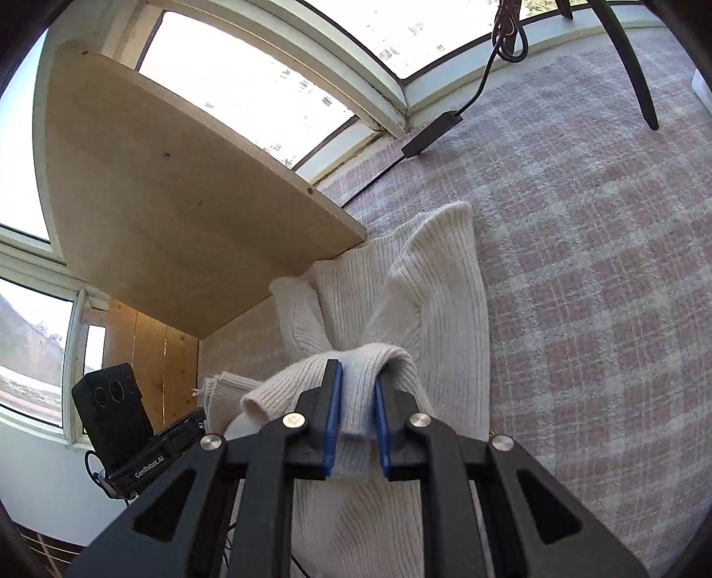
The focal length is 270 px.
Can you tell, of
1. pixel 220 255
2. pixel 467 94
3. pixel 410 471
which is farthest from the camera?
pixel 220 255

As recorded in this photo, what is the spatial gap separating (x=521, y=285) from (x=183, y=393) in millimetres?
665

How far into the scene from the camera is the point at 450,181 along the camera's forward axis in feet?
0.677

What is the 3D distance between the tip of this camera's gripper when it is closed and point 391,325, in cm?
7.7

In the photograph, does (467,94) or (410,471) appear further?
(467,94)

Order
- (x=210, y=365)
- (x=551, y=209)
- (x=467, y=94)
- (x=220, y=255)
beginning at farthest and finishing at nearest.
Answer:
(x=210, y=365)
(x=220, y=255)
(x=467, y=94)
(x=551, y=209)

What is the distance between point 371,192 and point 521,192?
0.505 ft

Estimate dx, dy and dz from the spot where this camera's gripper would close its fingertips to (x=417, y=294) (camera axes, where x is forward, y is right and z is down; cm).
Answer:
(5.8, 4.1, -3.8)

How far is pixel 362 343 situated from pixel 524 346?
12.5 centimetres

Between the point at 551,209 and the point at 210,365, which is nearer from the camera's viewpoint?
the point at 551,209

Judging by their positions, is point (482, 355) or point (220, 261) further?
point (220, 261)

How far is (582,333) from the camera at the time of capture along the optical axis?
4.61 inches

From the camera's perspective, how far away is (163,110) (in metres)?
0.128

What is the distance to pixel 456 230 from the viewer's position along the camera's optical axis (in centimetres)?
17.5

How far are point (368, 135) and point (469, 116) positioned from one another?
0.398 feet

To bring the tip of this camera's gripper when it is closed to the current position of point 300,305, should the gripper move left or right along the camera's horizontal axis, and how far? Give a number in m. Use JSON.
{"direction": "left", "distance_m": 0.056}

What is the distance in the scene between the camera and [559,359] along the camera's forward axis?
122 mm

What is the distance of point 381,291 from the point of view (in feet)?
0.717

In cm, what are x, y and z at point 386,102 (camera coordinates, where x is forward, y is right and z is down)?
(23.2, 3.1, -20.2)

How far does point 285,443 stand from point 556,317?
0.503 ft

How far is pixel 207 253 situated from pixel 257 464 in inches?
11.37

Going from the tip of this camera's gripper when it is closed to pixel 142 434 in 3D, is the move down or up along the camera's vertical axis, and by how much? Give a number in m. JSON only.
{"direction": "down", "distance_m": 0.075}

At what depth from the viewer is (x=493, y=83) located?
0.185 meters

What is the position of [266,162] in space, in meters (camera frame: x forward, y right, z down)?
(0.188, -0.071, -0.105)

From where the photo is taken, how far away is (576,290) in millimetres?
125

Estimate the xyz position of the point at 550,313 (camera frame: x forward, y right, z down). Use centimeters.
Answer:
(13.3, 11.4, 1.0)

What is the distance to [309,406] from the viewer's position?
0.093 meters
